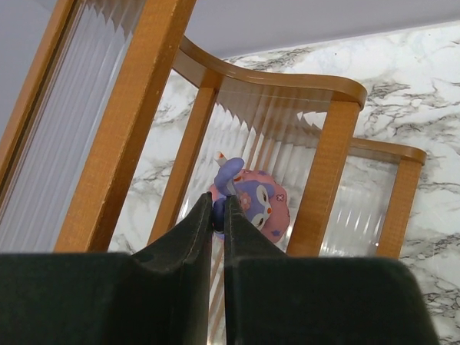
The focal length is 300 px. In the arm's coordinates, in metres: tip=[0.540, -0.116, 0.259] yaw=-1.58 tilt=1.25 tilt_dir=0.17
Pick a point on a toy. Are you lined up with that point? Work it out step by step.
Toy: at (263, 198)
Going straight down, the gripper lands at: (222, 202)
Offset right in the image ≈ 0.006 m
Offset up in the image ≈ 0.009 m
Image right, in the arm's axes = (cos(yaw), sin(yaw)) = (cos(-1.58), sin(-1.58)) = (-0.009, -1.000)
Image up, in the arm's axes = (-sin(yaw), cos(yaw)) = (1.000, -0.009)
Move = offset right * image right + offset up * image up = 0.006 * (-0.009, -1.000) + 0.009 * (1.000, -0.009) = (0.009, -0.006) m
Target = tip + move = (0.540, -0.116) + (0.009, -0.006) = (0.549, -0.122) m
Distance to move = sqrt(0.009^2 + (-0.006)^2) = 0.011 m
Lined up (within 0.02 m)? 0.011 < 0.02, so yes
